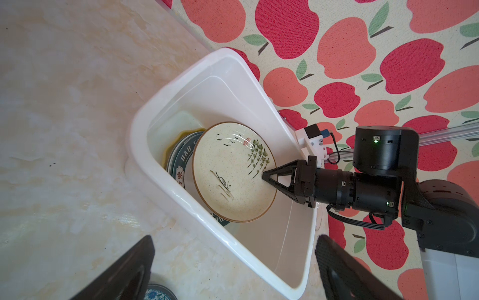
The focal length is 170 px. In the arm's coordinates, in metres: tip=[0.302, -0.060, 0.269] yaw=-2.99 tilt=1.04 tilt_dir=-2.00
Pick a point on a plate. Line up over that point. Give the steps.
Plate: at (233, 157)
Spot straight below the gripper: (129, 222)
Error right in the image ~ 0.128 m
Error up in the image ~ 0.102 m
Image right, in the arm's axes = (cos(yaw), sin(yaw)) = (cos(-2.99), sin(-2.99)) = (-0.989, -0.151)
Image up, in the arm's axes = (-sin(yaw), cos(yaw)) = (0.151, -0.989)
Move = error right * image right + error up * image up = 0.128 * (-0.989, -0.151) + 0.102 * (0.151, -0.989) = (-0.111, -0.120) m
Target = tip + move = (0.302, -0.060) + (-0.111, -0.120) = (0.191, -0.180) m
Distance to move = sqrt((-0.111)**2 + (-0.120)**2) = 0.163 m
Lined up before the move (within 0.02 m)? 0.163 >= 0.02, so no
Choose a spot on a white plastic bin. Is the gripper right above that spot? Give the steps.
White plastic bin: at (217, 93)
Spot straight below the gripper: (129, 222)
Error right in the image ~ 0.087 m
Error up in the image ~ 0.215 m
Image right, in the arm's axes = (cos(yaw), sin(yaw)) = (cos(-2.99), sin(-2.99)) = (-0.989, -0.151)
Image up, in the arm's axes = (-sin(yaw), cos(yaw)) = (0.151, -0.989)
Move = error right * image right + error up * image up = 0.087 * (-0.989, -0.151) + 0.215 * (0.151, -0.989) = (-0.054, -0.226) m
Target = tip + move = (0.302, -0.060) + (-0.054, -0.226) = (0.248, -0.286) m
Distance to move = sqrt((-0.054)**2 + (-0.226)**2) = 0.232 m
Lined up (within 0.02 m)? 0.232 >= 0.02, so no
